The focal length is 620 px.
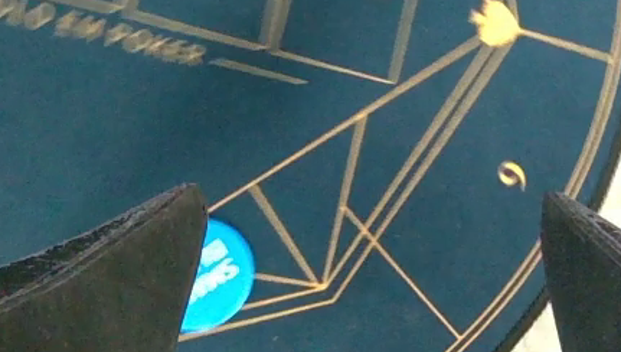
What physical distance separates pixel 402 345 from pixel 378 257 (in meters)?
0.047

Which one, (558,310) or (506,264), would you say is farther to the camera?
(506,264)

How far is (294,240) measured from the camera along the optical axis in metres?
0.300

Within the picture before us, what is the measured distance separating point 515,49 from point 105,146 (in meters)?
0.200

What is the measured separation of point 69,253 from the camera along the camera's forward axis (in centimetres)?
10.7

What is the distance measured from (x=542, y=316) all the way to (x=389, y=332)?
88 millimetres

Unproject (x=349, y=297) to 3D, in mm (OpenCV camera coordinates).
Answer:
(20, 59, 307)

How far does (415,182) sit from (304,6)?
0.100m

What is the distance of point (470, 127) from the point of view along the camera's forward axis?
0.307 m

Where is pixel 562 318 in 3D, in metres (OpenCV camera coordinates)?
(0.053, 0.030, 0.127)

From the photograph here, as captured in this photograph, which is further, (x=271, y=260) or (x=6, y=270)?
(x=271, y=260)

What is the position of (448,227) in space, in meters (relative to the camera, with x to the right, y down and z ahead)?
(0.071, 0.026, 0.310)

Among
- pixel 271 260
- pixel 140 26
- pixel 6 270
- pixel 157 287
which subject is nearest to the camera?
pixel 6 270

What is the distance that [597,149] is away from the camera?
1.047 feet

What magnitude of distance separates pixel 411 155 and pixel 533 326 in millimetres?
119

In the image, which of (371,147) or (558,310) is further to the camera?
(371,147)

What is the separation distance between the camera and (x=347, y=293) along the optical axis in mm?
306

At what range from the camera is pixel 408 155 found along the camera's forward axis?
30.3 centimetres

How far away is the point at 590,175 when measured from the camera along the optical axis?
320 millimetres

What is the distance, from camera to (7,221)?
280mm

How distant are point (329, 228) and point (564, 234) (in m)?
0.183

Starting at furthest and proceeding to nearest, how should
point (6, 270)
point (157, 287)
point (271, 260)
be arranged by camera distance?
point (271, 260) → point (157, 287) → point (6, 270)

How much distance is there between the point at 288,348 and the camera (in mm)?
305
